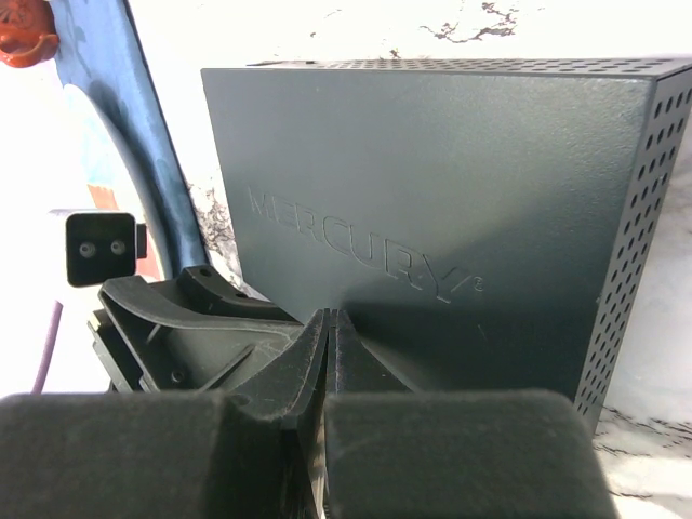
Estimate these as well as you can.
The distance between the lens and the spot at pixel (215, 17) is 7.5 inches.
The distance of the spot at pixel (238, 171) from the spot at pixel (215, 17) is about 3.1 inches.
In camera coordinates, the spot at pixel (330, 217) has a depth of 5.2 inches.
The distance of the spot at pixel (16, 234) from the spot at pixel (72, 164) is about 4.6 inches.
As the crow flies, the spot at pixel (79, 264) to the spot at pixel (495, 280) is 9.0 inches.
